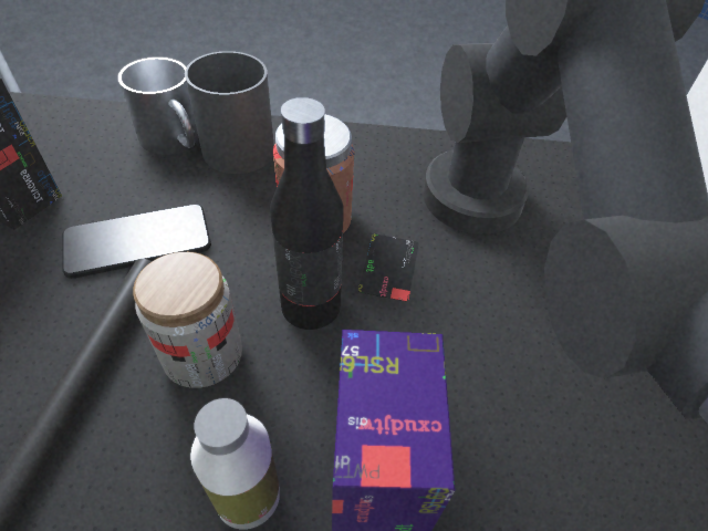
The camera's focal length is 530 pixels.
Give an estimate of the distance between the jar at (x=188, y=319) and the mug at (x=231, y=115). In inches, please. About 11.4in.
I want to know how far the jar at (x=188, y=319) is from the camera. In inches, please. About 16.0in.
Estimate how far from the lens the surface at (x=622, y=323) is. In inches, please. About 11.0in.
